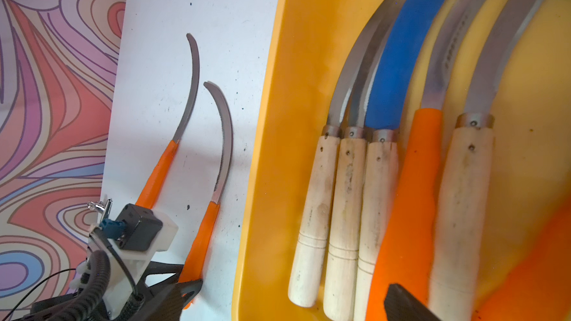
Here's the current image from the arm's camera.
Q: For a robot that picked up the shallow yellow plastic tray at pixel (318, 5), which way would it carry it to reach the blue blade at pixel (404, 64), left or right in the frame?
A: Right.
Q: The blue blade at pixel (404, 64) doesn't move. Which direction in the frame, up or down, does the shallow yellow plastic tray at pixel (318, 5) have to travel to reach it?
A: Down.
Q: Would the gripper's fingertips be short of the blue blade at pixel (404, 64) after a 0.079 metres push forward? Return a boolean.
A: True
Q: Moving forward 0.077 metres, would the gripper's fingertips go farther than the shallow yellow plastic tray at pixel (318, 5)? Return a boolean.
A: False
